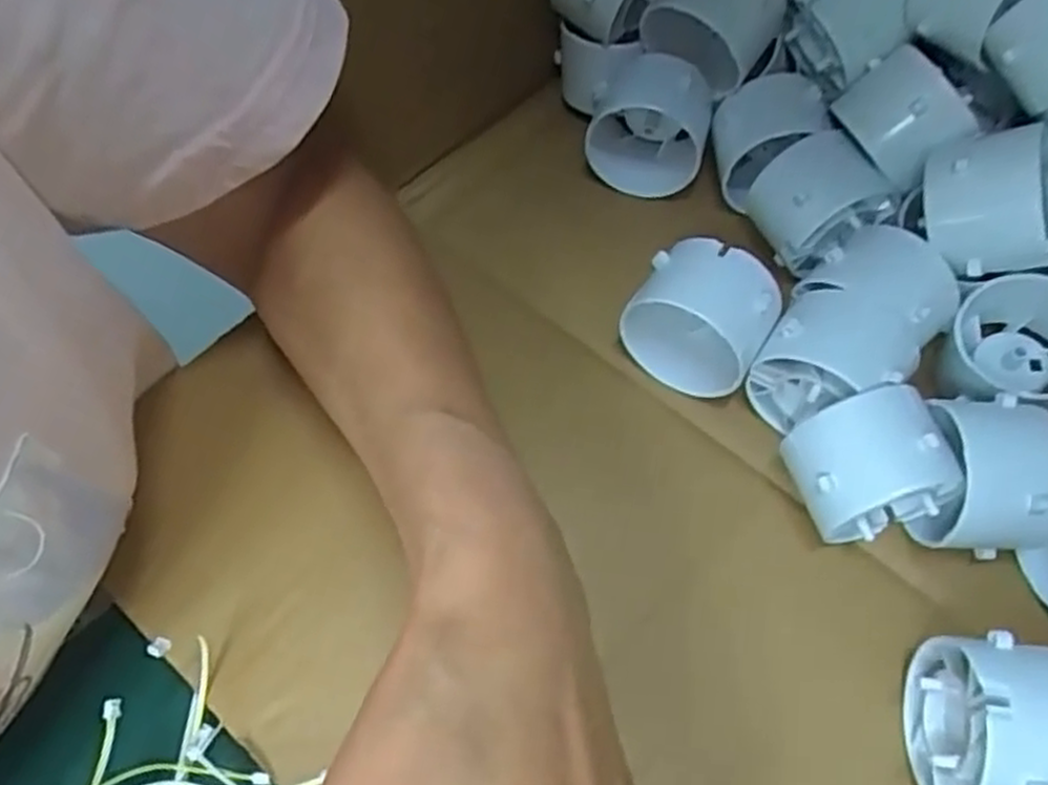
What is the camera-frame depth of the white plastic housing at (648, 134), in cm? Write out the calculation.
Edges: (648, 52), (648, 198)
Actual size across the line of sight ≈ 6.3 cm
Apparent size = 198 - 52 = 146 px
Focal length ≈ 820 px
Distance = focal length * actual size / apparent size = 820 * 6.3 / 146 = 35.4 cm
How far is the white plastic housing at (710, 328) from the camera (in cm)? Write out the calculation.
Edges: (738, 247), (661, 383)
Actual size across the line of sight ≈ 5.7 cm
Apparent size = sqrt((738 - 661)^2 + (383 - 247)^2) = 156 px
Distance = focal length * actual size / apparent size = 820 * 5.7 / 156 = 30.0 cm
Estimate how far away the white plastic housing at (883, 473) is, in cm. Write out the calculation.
Edges: (804, 503), (944, 436)
Actual size across the line of sight ≈ 5.2 cm
Apparent size = sqrt((944 - 804)^2 + (503 - 436)^2) = 155 px
Distance = focal length * actual size / apparent size = 820 * 5.2 / 155 = 27.5 cm
